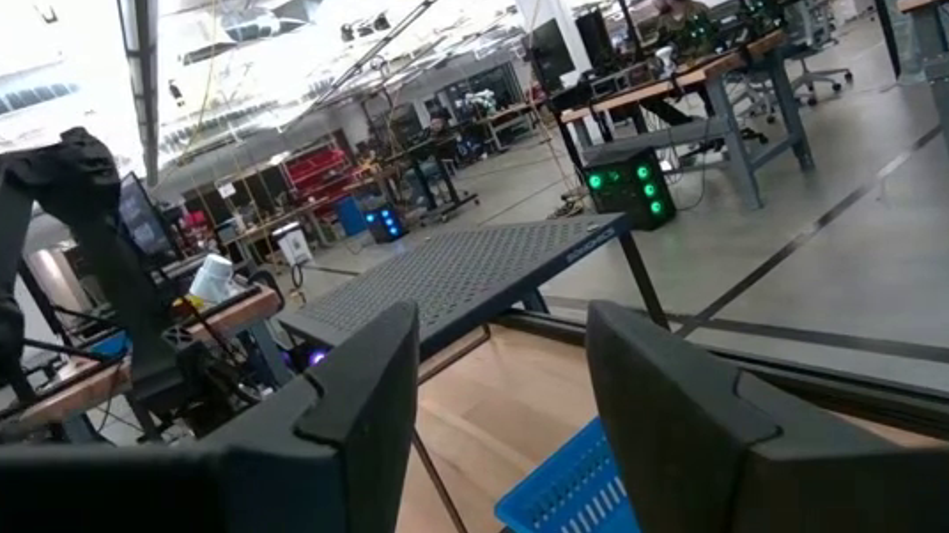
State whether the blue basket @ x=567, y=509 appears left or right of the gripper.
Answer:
right
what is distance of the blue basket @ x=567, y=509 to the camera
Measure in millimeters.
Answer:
351
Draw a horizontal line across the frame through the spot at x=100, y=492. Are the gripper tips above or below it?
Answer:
above
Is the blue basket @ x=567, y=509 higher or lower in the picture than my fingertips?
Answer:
lower
